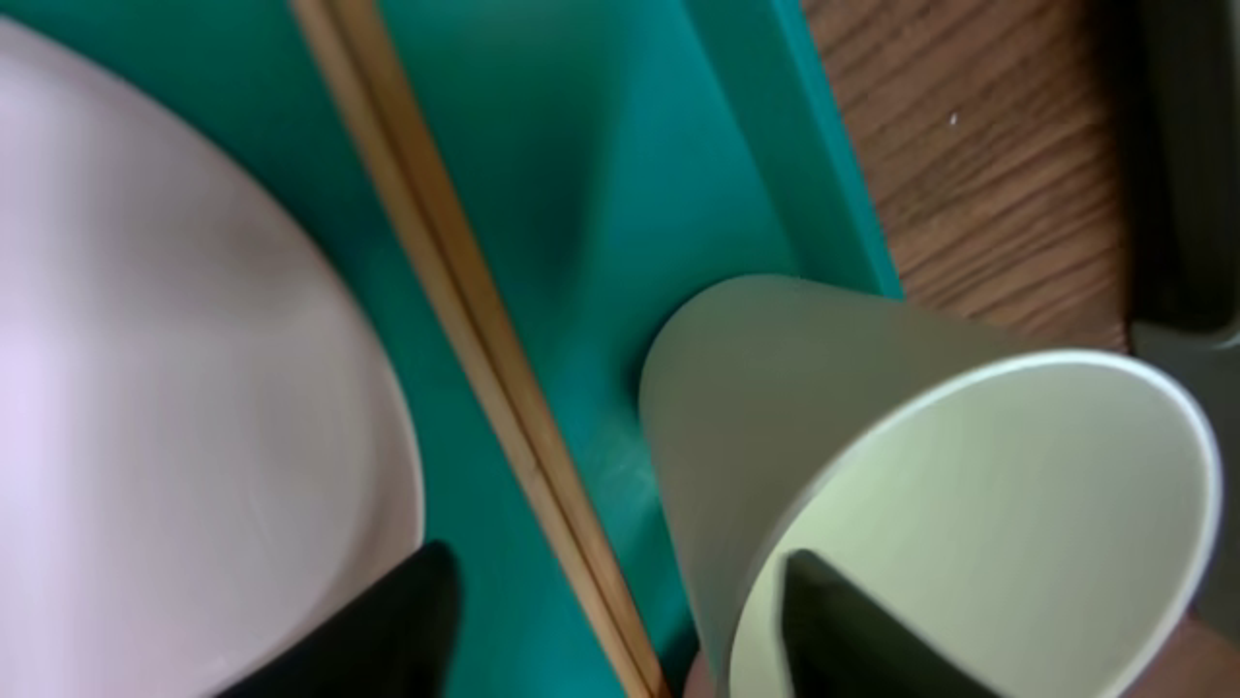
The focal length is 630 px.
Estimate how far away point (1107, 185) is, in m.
0.166
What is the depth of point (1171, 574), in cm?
9.5
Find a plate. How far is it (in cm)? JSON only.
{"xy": [175, 386], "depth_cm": 13.5}
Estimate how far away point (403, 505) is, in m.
0.150
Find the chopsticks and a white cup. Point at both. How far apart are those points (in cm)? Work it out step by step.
Chopsticks: pixel (456, 293), depth ≈ 13.9 cm
White cup: pixel (913, 485), depth ≈ 13.2 cm
Gap in the image plane ≈ 10.6 cm
Depth gap = 13.9 - 13.2 = 0.7 cm
Straight-line distance = √(gap in the image plane² + depth gap²) = √(10.6² + 0.7²) = 10.6 cm
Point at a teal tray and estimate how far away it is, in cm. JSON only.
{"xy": [582, 175], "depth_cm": 13.8}
